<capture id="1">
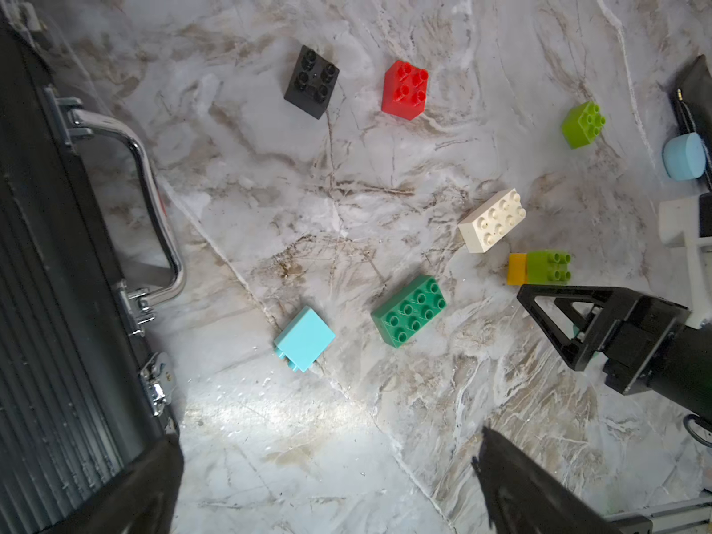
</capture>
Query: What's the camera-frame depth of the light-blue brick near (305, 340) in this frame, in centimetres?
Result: 23.3 centimetres
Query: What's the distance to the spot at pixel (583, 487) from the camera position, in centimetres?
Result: 42.3 centimetres
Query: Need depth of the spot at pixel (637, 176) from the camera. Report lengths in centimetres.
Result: 44.8 centimetres
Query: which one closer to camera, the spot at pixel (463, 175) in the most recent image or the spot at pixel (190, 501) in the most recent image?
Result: the spot at pixel (190, 501) in the most recent image
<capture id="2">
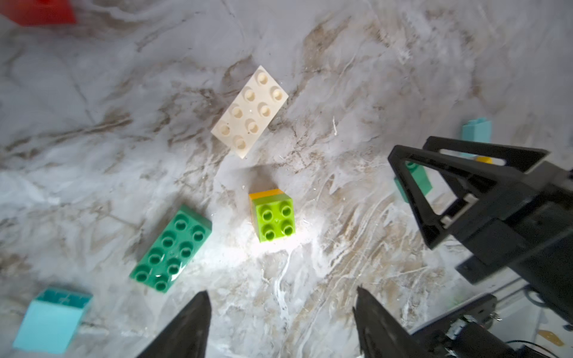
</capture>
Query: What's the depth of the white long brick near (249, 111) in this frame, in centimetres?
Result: 16.2 centimetres
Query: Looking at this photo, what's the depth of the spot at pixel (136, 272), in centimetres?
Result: 15.6 centimetres
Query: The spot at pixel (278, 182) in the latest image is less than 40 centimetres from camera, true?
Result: yes
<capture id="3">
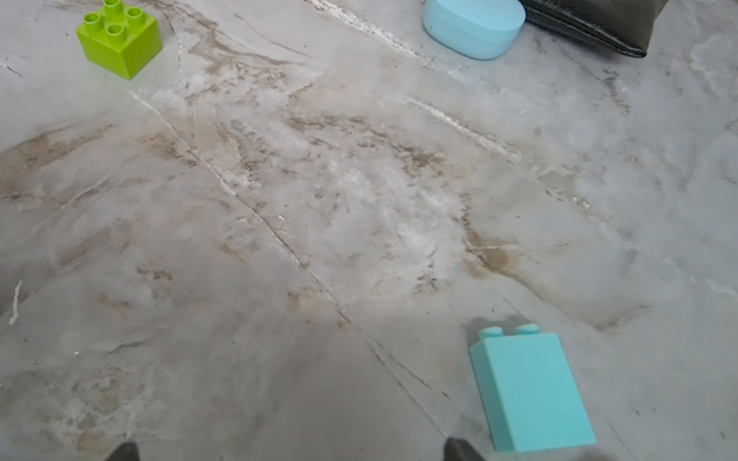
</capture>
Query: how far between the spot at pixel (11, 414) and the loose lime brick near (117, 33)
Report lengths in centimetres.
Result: 17.5 centimetres
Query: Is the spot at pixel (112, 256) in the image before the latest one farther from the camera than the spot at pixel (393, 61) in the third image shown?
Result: no
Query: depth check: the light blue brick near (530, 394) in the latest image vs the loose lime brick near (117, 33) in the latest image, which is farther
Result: the loose lime brick
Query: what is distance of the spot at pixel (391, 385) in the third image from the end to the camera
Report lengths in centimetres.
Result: 28.6 centimetres
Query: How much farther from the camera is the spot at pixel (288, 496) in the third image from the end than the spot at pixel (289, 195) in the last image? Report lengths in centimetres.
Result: 3.5 centimetres
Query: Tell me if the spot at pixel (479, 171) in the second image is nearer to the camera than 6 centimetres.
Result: no
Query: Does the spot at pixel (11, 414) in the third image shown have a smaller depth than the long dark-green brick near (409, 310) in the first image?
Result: yes
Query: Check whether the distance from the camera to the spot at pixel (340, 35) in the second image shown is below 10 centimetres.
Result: no
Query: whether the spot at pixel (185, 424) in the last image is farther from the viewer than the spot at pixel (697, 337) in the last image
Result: no
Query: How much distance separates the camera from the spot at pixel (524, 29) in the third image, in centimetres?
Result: 30.7 centimetres
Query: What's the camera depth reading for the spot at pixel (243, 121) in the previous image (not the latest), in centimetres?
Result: 16.2 centimetres
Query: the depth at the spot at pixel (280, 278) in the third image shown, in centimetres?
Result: 18.8 centimetres
